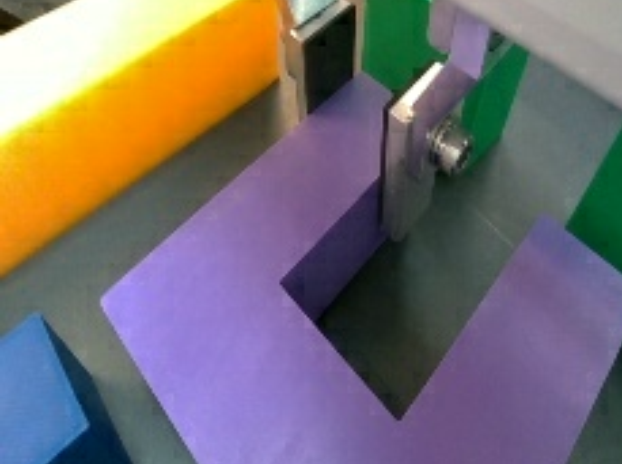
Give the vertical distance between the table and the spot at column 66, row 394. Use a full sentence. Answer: Measured up from the table, the spot at column 66, row 394 is at 3.0 centimeters.
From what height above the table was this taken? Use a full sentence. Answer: The camera is 12.7 centimeters above the table.
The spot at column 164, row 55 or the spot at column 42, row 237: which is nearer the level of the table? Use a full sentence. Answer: Of the spot at column 164, row 55 and the spot at column 42, row 237, the spot at column 42, row 237 is lower.
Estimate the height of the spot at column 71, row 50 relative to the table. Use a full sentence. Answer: The spot at column 71, row 50 is 3.7 centimeters above the table.
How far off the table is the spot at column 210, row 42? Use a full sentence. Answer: Measured up from the table, the spot at column 210, row 42 is at 2.9 centimeters.
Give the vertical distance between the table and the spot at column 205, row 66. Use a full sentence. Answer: Relative to the table, the height of the spot at column 205, row 66 is 2.3 centimeters.
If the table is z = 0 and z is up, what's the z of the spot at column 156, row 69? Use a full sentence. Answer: Measured up from the table, the spot at column 156, row 69 is at 3.0 centimeters.
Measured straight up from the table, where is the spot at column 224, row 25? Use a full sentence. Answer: Measured up from the table, the spot at column 224, row 25 is at 3.1 centimeters.
